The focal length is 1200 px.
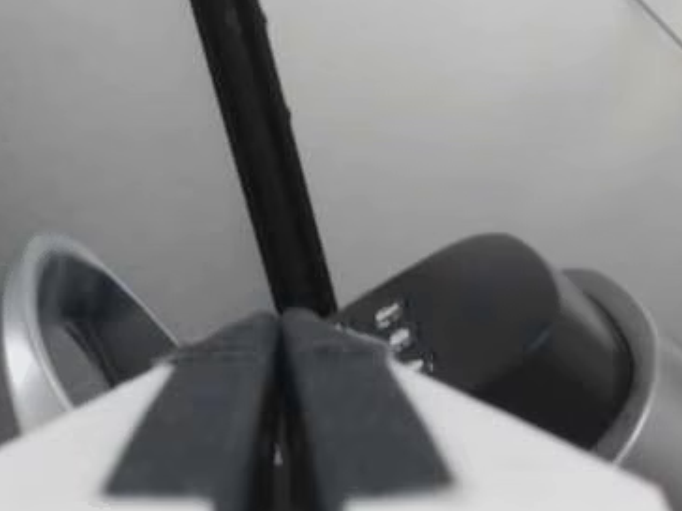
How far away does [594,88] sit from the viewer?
65.2 centimetres

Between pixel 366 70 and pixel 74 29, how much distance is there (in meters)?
0.149

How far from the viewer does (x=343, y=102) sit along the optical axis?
0.521 m

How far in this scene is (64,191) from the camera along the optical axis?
427mm

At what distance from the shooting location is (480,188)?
59.3cm

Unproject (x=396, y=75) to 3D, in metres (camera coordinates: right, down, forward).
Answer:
(0.025, -0.081, 0.542)

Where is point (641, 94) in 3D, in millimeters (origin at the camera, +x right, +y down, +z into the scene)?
(169, -91, 683)

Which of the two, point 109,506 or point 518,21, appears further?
point 518,21

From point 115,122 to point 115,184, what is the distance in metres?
0.023

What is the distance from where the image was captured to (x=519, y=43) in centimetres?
60.6

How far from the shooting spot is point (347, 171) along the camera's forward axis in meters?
0.523

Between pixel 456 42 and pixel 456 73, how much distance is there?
15 millimetres

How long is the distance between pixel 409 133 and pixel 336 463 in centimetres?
48.1

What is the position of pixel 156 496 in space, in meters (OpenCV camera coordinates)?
(-0.011, 0.014, 0.069)

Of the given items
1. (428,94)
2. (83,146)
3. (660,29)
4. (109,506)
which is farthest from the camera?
(660,29)

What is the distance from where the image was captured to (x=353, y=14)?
0.522 m

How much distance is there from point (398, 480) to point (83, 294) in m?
0.240

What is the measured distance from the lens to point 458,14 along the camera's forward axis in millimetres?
571

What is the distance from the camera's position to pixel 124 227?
0.446 meters

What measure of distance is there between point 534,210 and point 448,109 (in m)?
0.087

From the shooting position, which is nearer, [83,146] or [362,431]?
[362,431]

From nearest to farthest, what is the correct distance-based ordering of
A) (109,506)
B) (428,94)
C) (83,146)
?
(109,506), (83,146), (428,94)

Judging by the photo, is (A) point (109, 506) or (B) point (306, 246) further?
(B) point (306, 246)
